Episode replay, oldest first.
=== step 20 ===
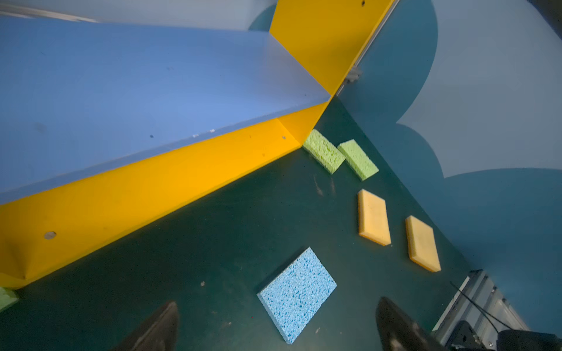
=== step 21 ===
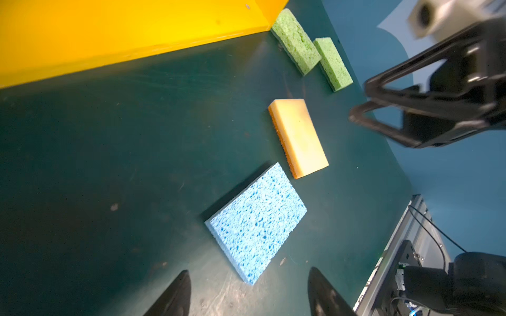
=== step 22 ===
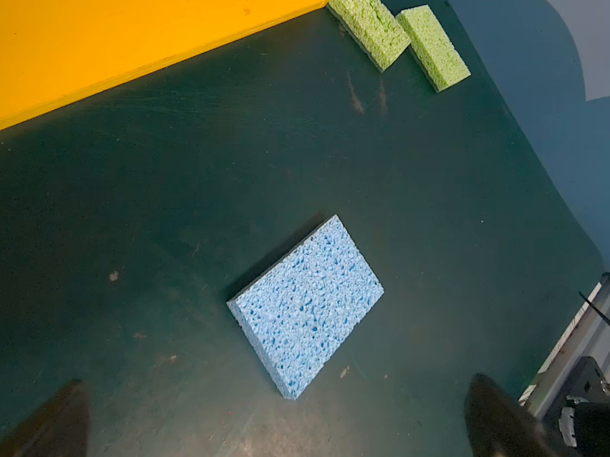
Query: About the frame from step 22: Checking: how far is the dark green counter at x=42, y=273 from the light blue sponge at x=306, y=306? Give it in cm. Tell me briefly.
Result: Best guess: 17.6 centimeters.
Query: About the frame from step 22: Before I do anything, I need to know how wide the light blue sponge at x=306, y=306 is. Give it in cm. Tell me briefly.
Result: Probably around 7.7 centimeters.
